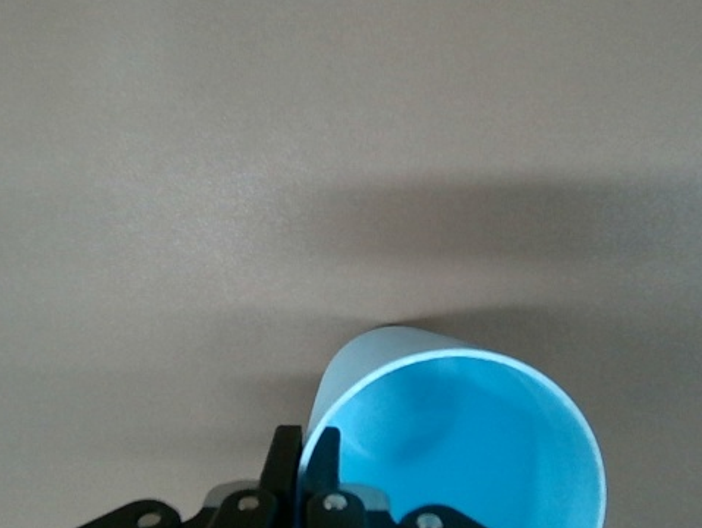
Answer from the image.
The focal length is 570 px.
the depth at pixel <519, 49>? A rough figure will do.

approx. 21 cm

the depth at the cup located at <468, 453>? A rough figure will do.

approx. 21 cm

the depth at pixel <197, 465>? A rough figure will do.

approx. 23 cm

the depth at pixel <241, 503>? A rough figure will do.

approx. 12 cm

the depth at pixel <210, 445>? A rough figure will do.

approx. 23 cm

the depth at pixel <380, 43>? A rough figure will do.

approx. 21 cm

